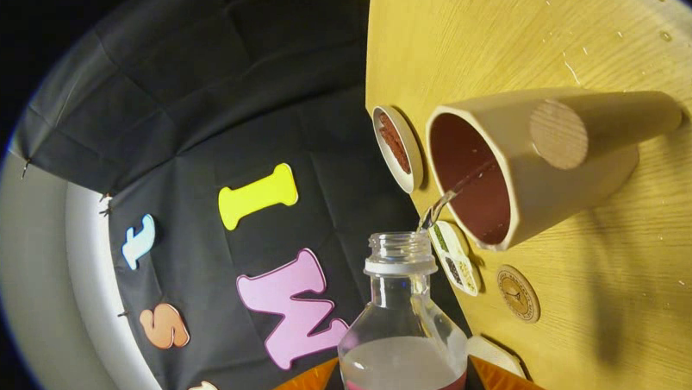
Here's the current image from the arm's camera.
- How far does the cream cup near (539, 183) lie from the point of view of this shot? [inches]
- 3.7 in.
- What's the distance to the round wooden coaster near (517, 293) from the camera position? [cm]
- 30.4 cm.
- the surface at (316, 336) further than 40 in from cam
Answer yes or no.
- No.
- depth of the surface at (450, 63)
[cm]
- 30.0 cm.
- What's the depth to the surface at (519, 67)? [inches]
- 7.6 in.
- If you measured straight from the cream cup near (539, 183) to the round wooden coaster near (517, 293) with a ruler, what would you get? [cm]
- 30.2 cm.
